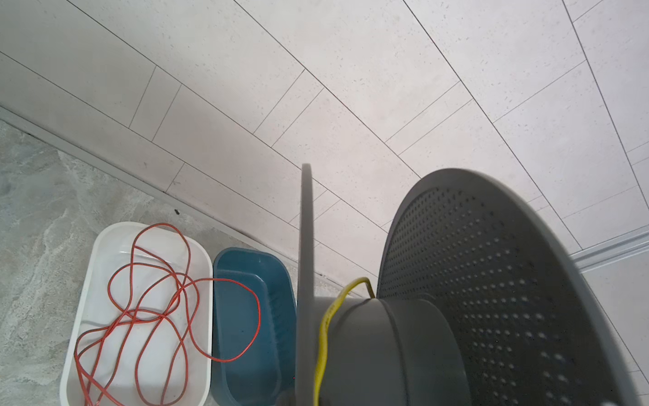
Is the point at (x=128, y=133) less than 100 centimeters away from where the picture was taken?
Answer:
yes
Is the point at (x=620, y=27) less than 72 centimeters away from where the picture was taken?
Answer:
yes
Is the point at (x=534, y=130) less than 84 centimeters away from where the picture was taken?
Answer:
yes
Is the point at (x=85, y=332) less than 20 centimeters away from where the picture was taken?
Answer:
no
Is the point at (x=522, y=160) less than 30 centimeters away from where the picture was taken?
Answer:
no
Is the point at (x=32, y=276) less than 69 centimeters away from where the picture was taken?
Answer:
yes
